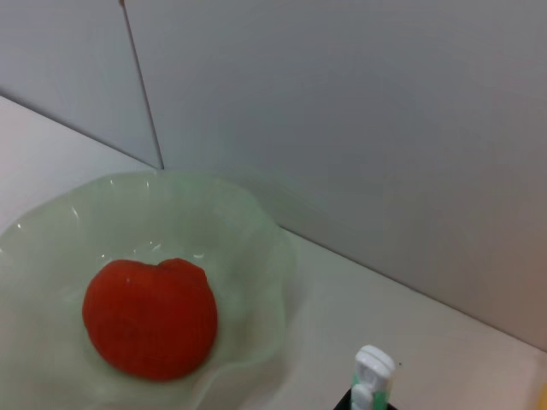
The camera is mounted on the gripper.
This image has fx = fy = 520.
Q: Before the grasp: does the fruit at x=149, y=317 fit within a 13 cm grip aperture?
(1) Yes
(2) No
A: 1
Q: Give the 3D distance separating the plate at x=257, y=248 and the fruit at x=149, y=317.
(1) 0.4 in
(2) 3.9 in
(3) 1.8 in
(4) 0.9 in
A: 2
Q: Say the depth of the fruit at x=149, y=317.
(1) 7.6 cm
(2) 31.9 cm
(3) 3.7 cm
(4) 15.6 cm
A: 2
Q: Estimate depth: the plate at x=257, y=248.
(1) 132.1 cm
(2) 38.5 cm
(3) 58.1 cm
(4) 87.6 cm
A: 2
